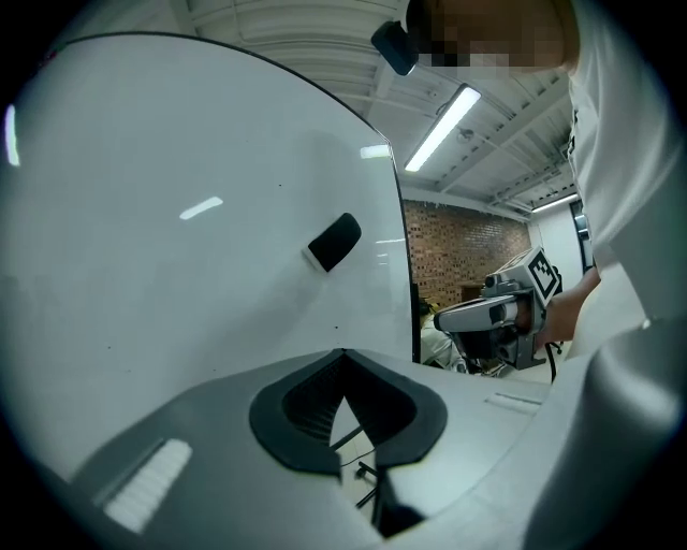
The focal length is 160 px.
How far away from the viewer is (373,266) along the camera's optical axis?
35.7 cm

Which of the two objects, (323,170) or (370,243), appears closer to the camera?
(323,170)

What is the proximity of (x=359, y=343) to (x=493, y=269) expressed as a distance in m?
3.92

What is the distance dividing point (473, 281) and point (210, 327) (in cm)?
354.5

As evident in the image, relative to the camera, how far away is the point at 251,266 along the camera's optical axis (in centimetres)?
18.8

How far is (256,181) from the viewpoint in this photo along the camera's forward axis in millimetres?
198

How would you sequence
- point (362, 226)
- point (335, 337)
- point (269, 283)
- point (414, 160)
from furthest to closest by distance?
point (414, 160), point (362, 226), point (335, 337), point (269, 283)

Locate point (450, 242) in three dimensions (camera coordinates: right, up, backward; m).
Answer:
(1.896, 0.547, -2.559)

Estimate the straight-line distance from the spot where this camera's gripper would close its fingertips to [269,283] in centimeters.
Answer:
14.6

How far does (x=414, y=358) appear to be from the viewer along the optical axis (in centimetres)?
47.5

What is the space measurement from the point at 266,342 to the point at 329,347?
0.10 metres

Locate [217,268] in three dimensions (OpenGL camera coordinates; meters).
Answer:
(-0.147, 0.006, -0.160)

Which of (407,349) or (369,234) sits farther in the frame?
(407,349)

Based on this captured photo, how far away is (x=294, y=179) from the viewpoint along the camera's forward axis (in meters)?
0.24

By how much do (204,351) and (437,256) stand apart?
9.641 ft

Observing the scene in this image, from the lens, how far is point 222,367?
14.8 cm

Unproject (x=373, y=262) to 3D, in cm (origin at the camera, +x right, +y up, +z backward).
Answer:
(6.5, 2.3, -35.9)

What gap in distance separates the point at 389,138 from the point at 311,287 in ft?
7.68

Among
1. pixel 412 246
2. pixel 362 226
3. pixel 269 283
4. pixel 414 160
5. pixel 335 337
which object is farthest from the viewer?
pixel 412 246

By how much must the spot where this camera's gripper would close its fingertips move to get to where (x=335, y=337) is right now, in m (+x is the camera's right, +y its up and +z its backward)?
(-0.023, -0.057, -0.153)

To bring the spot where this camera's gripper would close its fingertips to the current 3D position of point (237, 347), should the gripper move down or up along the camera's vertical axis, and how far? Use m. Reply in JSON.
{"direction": "down", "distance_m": 0.037}

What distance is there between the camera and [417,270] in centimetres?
240.5

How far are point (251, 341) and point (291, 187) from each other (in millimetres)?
234

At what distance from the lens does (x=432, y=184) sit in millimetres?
2627

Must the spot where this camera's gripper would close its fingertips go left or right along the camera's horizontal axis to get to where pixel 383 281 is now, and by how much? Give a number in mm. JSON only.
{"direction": "right", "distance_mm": 88}

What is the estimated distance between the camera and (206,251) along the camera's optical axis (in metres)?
0.15

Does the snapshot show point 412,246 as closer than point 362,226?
No
